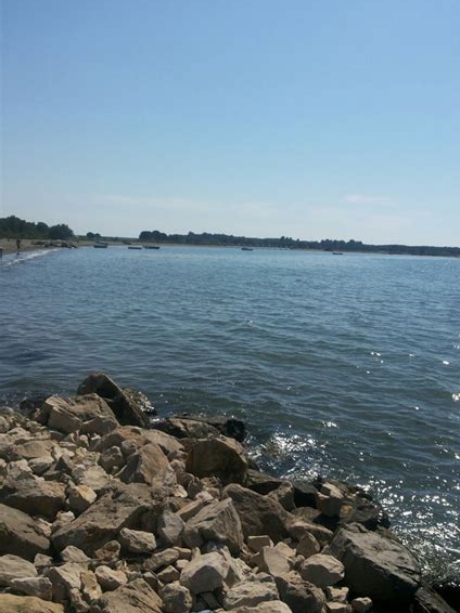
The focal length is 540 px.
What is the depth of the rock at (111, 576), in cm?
555.1
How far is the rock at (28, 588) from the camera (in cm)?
516.0
